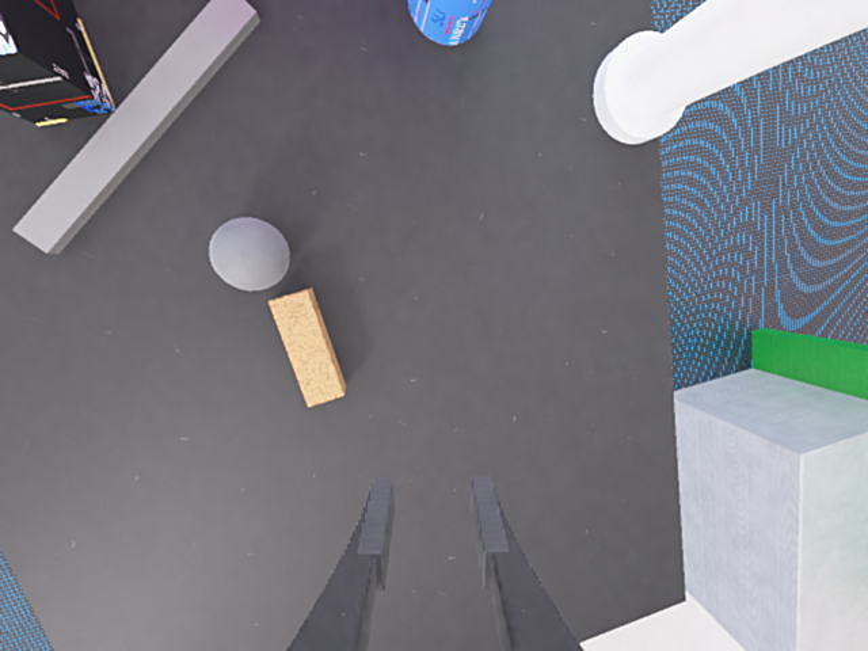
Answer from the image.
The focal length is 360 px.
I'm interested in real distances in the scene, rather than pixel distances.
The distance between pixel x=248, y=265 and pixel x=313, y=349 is 0.085m.
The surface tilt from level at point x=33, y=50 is 90 deg.
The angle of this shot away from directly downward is 15 deg.
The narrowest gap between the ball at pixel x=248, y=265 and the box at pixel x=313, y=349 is 0.010m.
